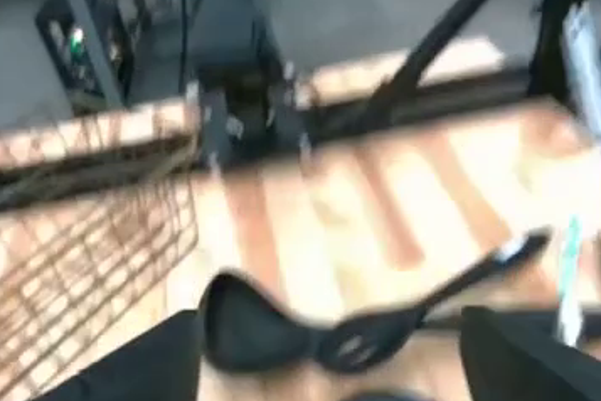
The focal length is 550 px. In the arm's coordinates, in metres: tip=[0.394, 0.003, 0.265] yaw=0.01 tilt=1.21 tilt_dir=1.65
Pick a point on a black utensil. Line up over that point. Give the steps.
Black utensil: at (366, 337)
Spot straight below the gripper: below the image
Error right in the image ≈ 0.007 m
Error up in the image ≈ 0.201 m
Image right, in the arm's axes = (cos(yaw), sin(yaw)) = (cos(0.01), sin(0.01)) = (1.000, 0.010)
Image up, in the arm's axes = (-sin(yaw), cos(yaw)) = (-0.010, 1.000)
Move = error right × image right + error up × image up = 0.007 × (1.000, 0.010) + 0.201 × (-0.010, 1.000) = (0.005, 0.201) m
New position = tip + move = (0.394, 0.003) + (0.005, 0.201) = (0.399, 0.204) m
Distance to move = √(0.005² + 0.201²) = 0.201 m
Already lined up (within 0.02 m)? 0.201 ≥ 0.02, so no
